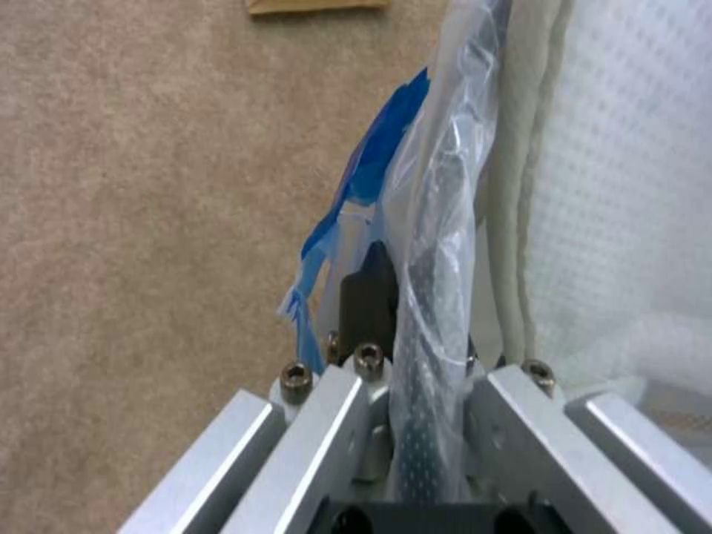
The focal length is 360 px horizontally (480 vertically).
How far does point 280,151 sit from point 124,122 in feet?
0.562

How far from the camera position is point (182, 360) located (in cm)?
35.6

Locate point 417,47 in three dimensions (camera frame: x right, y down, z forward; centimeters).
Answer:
(9.5, -24.8, 53.8)

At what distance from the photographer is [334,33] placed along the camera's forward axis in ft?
1.656

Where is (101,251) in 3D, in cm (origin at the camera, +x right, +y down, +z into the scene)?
(-25.4, -1.3, 36.0)

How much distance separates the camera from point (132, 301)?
1.169 ft

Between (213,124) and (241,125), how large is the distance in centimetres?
3.2

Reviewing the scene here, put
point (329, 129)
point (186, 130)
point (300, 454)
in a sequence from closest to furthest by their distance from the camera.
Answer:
point (300, 454) → point (186, 130) → point (329, 129)

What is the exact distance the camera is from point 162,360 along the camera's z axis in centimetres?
35.2

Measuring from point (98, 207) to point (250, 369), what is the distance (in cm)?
20.0

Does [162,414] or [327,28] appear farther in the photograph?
[327,28]

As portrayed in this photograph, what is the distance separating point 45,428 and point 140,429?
0.247 ft

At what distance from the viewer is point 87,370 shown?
1.091ft

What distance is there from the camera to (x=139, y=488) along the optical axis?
323mm

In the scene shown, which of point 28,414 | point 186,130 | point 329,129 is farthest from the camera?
point 329,129

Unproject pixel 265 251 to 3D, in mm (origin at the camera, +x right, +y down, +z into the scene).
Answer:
(-99, -15, 407)

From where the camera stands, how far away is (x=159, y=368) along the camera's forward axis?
0.349 metres

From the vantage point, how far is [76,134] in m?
0.380

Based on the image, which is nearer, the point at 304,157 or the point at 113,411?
the point at 113,411

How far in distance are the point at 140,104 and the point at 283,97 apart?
163 mm

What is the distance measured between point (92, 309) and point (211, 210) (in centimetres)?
13.4

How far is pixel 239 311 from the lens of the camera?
0.383 m

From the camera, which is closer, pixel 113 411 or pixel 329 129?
pixel 113 411
